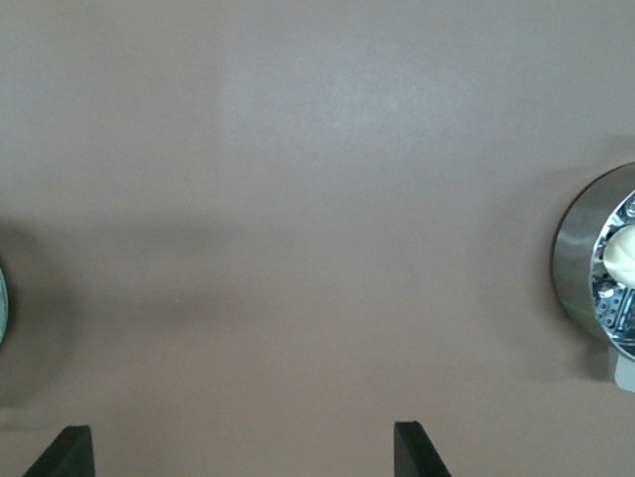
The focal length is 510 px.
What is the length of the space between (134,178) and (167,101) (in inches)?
3.86

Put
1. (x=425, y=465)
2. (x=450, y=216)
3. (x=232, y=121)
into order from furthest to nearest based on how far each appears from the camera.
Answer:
(x=450, y=216)
(x=232, y=121)
(x=425, y=465)

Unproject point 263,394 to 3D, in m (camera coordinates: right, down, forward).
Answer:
(-0.070, 0.200, 0.653)

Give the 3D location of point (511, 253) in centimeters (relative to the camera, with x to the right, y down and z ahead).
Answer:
(23.8, 1.9, 65.0)

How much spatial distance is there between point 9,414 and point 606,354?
30.58 inches

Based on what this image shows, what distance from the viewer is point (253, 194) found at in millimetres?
609

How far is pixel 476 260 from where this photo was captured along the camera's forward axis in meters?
0.648

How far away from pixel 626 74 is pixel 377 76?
29.3 cm

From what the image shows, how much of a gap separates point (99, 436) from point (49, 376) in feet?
0.335

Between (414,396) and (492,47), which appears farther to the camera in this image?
(414,396)

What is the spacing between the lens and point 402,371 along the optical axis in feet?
2.180

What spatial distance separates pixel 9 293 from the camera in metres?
0.603

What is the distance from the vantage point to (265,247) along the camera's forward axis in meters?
0.621

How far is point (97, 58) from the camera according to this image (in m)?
0.568

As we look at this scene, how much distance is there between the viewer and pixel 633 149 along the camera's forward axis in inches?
25.22

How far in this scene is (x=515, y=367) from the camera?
0.677 metres

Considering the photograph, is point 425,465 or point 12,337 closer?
point 425,465

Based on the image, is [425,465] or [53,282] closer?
[425,465]

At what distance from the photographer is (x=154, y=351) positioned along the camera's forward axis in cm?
63.1

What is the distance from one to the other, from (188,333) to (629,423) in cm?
59.4

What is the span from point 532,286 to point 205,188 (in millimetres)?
423

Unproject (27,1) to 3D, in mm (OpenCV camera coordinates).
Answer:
(-327, -266, 551)

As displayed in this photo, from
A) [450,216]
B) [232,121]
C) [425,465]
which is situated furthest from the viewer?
[450,216]
